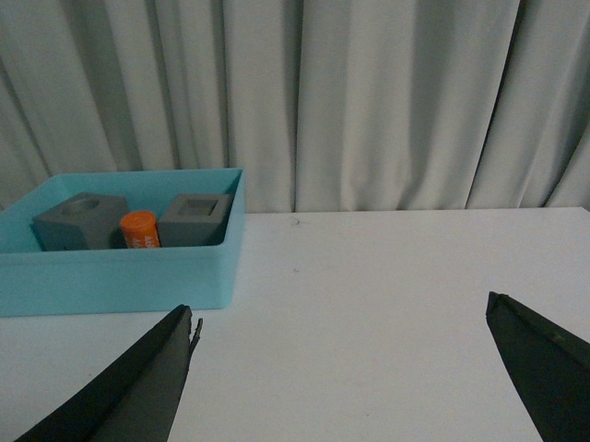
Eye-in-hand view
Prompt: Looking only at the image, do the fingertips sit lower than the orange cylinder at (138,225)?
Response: Yes.

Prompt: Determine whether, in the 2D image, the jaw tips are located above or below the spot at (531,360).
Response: The jaw tips appear above the spot at (531,360) in the 2D image.

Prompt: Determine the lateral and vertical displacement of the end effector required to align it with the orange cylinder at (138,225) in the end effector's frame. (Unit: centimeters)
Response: Move the gripper 22.0cm left and 17.6cm down.

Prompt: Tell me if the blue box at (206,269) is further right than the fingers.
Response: no

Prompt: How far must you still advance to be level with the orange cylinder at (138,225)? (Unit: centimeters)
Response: 34.9cm from the fingertips.

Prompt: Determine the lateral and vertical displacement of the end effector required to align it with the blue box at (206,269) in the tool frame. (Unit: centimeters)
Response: The gripper should go 11.4cm left and 19.0cm down.

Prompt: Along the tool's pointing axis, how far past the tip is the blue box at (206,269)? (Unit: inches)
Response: That'd be 10.7in.

